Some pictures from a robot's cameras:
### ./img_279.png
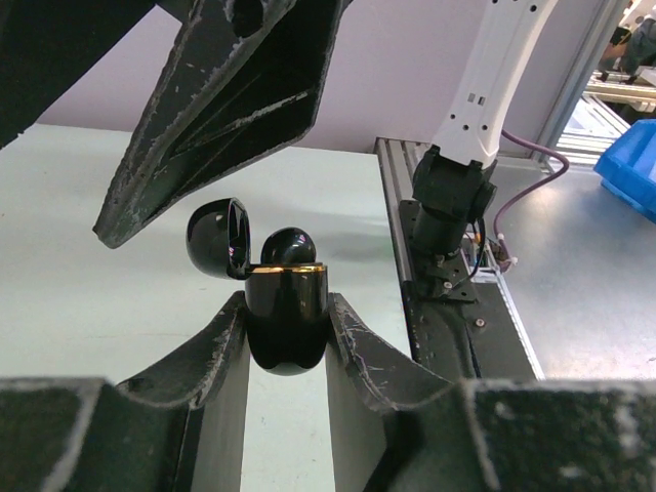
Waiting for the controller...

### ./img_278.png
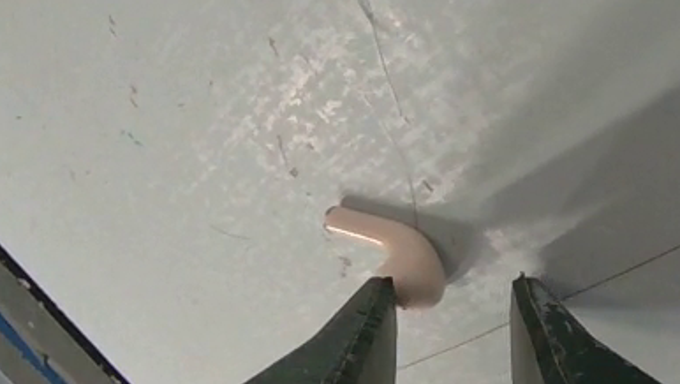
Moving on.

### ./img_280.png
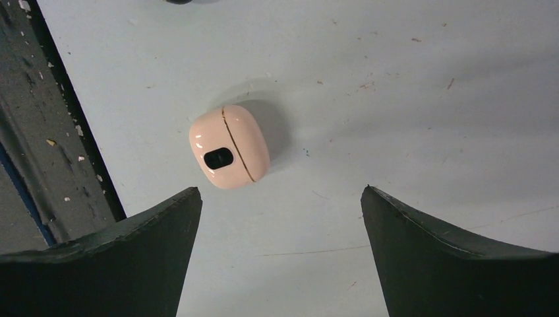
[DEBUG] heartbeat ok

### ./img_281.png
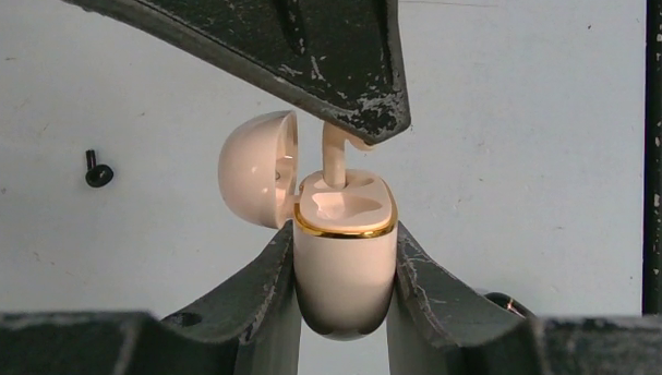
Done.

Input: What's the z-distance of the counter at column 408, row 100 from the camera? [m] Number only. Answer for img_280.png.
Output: 0.185
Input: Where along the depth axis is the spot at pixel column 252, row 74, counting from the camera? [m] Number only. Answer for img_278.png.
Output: 0.164
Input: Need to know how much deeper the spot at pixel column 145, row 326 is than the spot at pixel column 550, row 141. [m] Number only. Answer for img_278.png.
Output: 0.158
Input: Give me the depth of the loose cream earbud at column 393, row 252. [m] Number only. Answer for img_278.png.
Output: 0.165
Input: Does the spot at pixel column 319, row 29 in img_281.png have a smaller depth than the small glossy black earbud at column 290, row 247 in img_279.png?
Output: yes
